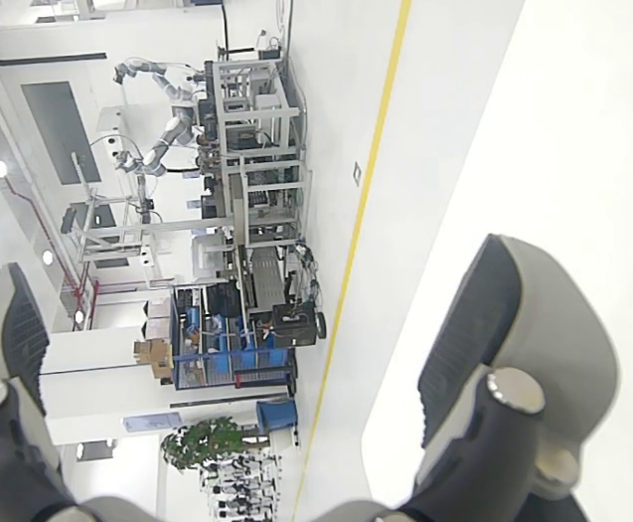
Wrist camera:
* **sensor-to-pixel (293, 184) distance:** 4.08 metres
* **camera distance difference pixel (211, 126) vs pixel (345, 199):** 0.96 metres
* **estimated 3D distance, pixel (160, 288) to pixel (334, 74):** 4.63 metres
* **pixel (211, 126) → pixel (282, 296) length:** 1.87 metres
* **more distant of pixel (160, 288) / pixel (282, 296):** pixel (160, 288)
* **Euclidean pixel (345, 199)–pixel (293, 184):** 1.08 metres
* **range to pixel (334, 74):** 3.02 metres
